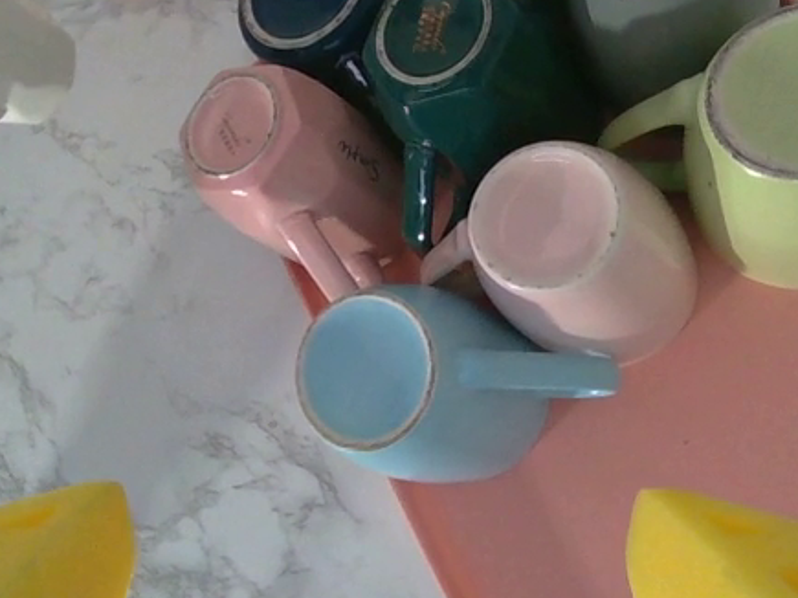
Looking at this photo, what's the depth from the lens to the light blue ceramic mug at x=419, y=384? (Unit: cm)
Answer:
24.5 cm
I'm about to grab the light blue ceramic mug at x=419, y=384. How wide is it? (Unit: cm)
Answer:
6.7 cm
